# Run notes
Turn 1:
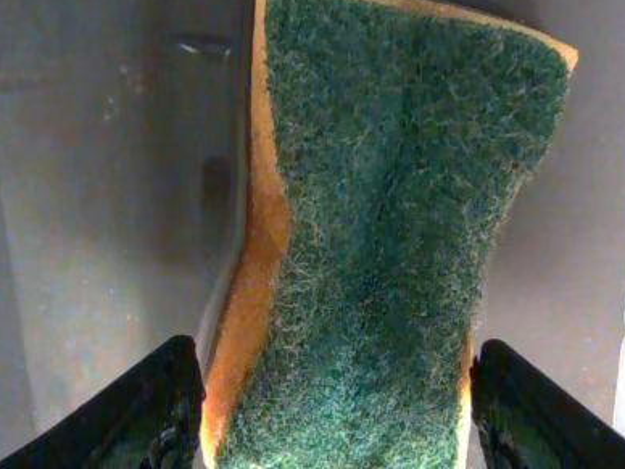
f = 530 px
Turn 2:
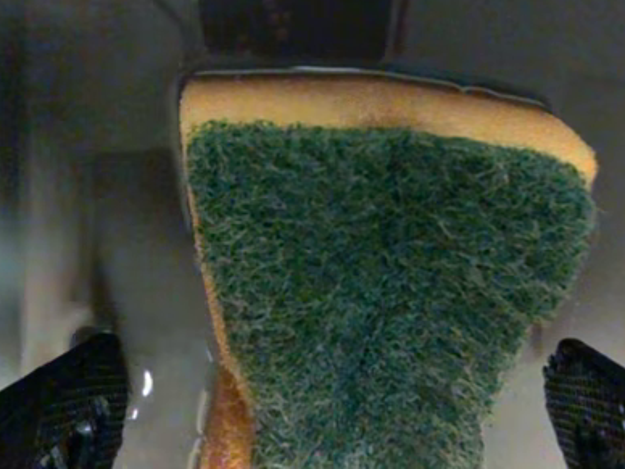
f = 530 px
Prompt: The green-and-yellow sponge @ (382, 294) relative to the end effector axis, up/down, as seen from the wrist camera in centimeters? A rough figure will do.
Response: 2 up

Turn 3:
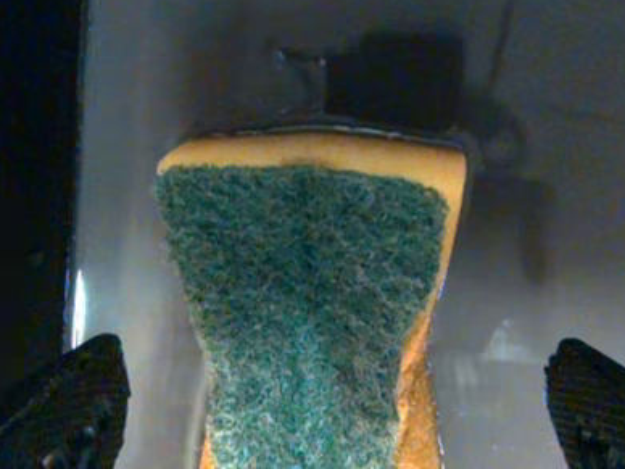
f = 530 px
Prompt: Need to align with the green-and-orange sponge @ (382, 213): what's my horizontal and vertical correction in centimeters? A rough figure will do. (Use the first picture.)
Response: 1 to the right, then 3 up

